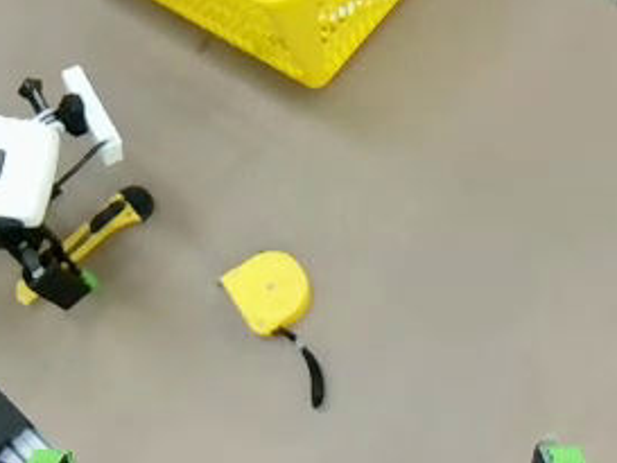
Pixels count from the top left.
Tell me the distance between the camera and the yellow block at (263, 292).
Roughly 62.3 centimeters
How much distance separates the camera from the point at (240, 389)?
Roughly 62.1 centimeters
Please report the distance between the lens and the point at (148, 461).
Roughly 61.2 centimeters
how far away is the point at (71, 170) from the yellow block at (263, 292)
Roughly 22.4 centimeters
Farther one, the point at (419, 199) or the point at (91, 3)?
The point at (91, 3)
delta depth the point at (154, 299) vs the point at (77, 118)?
Roughly 11.6 centimeters
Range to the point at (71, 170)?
Roughly 71.4 centimeters
